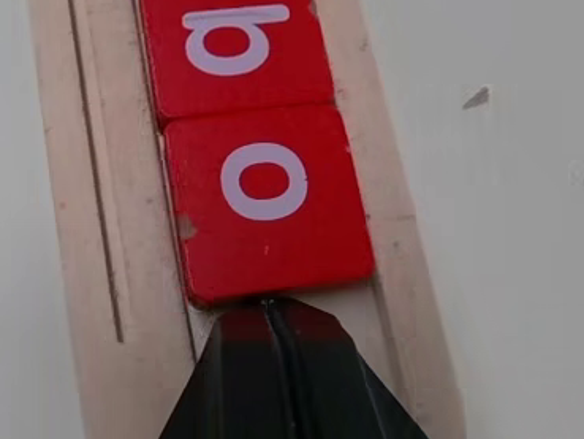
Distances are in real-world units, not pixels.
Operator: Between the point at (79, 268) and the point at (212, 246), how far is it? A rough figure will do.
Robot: 3 centimeters
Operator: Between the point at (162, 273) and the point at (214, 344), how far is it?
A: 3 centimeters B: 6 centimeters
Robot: A
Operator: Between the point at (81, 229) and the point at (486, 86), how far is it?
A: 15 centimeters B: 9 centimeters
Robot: B
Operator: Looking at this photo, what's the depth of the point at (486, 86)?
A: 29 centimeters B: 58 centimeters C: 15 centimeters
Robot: C
